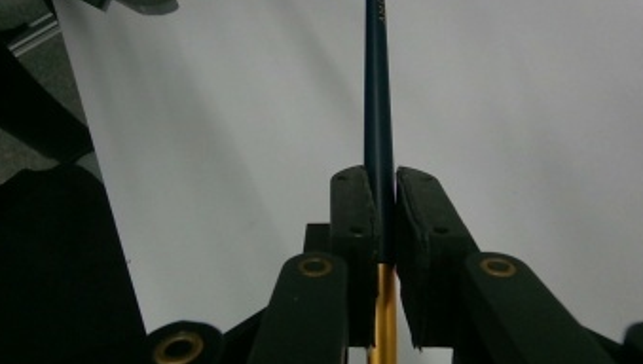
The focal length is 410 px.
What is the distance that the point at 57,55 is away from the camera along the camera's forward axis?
1.161 meters

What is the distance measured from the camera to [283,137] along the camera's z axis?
0.229 meters

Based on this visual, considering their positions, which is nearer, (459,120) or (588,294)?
(588,294)

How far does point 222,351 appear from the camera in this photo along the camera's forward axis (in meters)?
0.056

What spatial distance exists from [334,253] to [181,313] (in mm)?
167

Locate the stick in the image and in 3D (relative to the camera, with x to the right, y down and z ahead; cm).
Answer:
(376,63), at (1.3, -2.8, 9.7)

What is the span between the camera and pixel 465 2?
0.748ft

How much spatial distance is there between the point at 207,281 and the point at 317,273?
0.162 metres

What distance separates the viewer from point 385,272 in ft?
0.288

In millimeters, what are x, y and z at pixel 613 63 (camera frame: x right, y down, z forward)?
(148, -60, 198)

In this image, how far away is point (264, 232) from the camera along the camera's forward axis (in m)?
0.216

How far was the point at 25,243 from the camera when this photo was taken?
0.887ft

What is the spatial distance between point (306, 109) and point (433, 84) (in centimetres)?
7.1

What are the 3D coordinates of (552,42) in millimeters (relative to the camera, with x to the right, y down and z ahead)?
(122, -74, 209)

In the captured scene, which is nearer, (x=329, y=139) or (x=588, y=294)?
(x=588, y=294)

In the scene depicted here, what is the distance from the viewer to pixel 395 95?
22.1 cm

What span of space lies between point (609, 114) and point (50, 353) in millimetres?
325

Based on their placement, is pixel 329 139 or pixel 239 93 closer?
pixel 329 139
